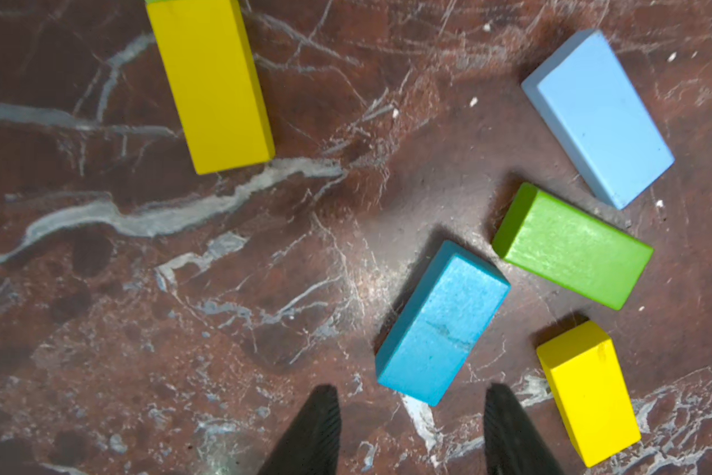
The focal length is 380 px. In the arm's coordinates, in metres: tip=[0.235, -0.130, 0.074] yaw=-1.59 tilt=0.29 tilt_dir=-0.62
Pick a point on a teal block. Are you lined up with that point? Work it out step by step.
Teal block: pixel (441, 322)
Going straight down, the gripper lands at: (386, 282)
Gap right in the image ≈ 0.020 m
Gap up in the image ≈ -0.011 m
Image right, in the arm's axes = (cos(yaw), sin(yaw)) = (cos(-1.59), sin(-1.59)) = (-0.019, -1.000)
Image up, in the arm's axes = (-sin(yaw), cos(yaw)) = (1.000, -0.019)
Move = gap right × image right + gap up × image up = 0.020 × (-0.019, -1.000) + (-0.011) × (1.000, -0.019) = (-0.011, -0.020) m
Target = tip + move = (0.235, -0.130) + (-0.011, -0.020) = (0.224, -0.150) m
Length of the move = √((-0.011)² + (-0.020)²) = 0.023 m
Lined up (within 0.02 m)? 0.023 ≥ 0.02, so no
